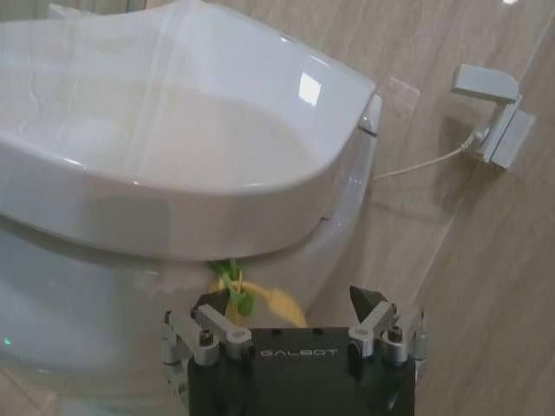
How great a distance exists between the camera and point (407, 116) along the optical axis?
0.736 m

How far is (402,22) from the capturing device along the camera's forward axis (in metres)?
0.708

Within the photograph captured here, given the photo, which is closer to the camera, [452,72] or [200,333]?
[200,333]

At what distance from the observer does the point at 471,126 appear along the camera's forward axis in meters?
0.700

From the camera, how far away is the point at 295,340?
0.463 feet

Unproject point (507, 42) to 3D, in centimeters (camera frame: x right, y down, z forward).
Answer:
(52.8, -29.9, 65.2)

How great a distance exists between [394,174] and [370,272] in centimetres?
20.9

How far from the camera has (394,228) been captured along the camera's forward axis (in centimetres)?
75.4

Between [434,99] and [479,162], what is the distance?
0.521 ft

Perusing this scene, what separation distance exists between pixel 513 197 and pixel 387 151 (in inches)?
11.86

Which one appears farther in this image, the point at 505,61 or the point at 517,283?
the point at 505,61

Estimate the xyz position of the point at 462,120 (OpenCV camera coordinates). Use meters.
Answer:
(0.457, -0.175, 0.705)

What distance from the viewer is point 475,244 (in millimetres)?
572

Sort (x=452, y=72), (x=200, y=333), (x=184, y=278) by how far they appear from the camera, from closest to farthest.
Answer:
(x=200, y=333) → (x=184, y=278) → (x=452, y=72)

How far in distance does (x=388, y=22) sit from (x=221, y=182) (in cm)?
71.2

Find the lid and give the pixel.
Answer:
[173,130]

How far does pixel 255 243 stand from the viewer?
21.3 centimetres

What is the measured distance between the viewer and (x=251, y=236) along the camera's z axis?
0.679ft
